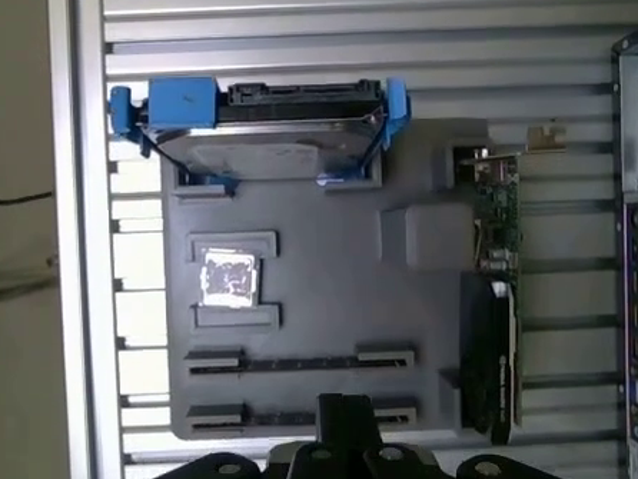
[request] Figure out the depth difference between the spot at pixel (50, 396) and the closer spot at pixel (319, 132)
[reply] approximately 94.2 cm
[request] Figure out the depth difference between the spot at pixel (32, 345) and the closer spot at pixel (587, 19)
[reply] approximately 78.8 cm
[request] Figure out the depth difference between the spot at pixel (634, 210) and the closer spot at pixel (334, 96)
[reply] approximately 14.0 cm
